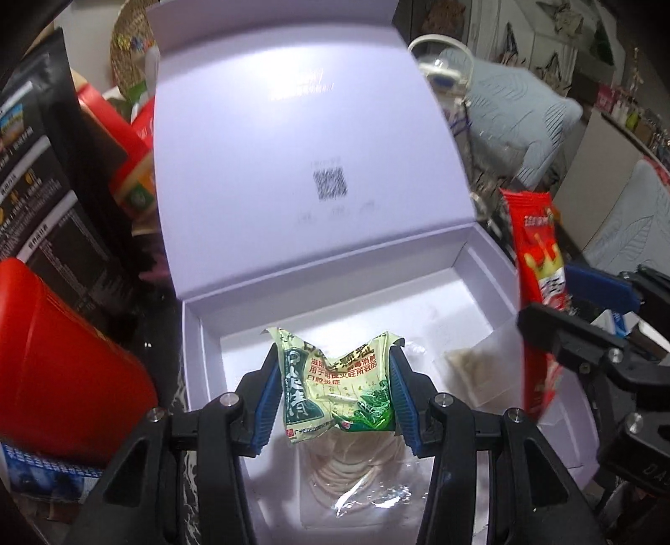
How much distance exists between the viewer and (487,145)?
0.605 ft

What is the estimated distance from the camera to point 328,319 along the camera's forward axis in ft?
0.63

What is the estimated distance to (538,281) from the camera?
0.274 feet

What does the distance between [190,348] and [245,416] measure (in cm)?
8.1

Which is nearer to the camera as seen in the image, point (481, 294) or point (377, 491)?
point (377, 491)

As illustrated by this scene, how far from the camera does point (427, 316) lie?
0.19 m

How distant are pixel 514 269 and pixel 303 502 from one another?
0.21m

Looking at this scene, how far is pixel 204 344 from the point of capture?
0.490 ft

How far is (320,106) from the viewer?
146 mm

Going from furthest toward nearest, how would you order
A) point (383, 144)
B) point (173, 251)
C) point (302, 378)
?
point (383, 144) → point (173, 251) → point (302, 378)

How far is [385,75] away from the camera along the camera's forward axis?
15.3 cm

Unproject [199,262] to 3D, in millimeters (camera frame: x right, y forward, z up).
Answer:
(-81, 140, 13)

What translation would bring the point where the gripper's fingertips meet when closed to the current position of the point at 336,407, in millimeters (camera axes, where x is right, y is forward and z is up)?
(1, -29, -18)

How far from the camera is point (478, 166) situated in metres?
0.21

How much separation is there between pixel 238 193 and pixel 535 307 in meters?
0.16

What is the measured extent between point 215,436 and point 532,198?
0.16 metres

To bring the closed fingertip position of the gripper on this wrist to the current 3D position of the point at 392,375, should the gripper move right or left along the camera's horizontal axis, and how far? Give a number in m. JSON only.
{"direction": "right", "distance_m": 0.025}

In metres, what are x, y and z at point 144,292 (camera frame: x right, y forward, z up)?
(-0.176, 0.192, -0.008)

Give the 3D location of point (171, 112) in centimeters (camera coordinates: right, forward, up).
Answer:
(-11.5, 12.5, 12.2)

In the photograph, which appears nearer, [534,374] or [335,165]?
[534,374]

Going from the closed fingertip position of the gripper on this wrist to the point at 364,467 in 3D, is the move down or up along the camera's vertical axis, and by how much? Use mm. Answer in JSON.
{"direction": "down", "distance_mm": 72}

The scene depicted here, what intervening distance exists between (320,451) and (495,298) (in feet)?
0.55

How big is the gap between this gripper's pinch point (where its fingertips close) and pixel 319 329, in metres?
0.06

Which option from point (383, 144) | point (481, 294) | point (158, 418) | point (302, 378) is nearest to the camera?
point (158, 418)

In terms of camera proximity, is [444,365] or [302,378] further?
[444,365]

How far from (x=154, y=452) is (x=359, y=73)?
24.3cm

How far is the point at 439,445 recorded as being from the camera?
0.06 m
